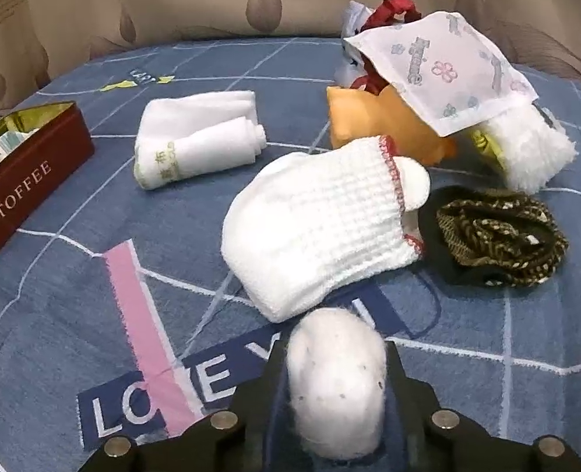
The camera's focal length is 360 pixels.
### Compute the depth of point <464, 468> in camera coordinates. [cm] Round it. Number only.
5

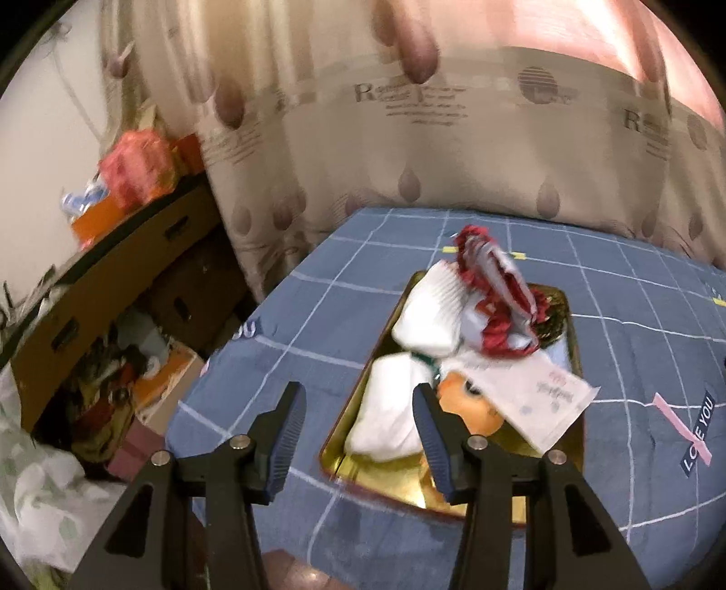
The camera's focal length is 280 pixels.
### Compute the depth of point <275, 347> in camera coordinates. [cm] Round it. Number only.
32

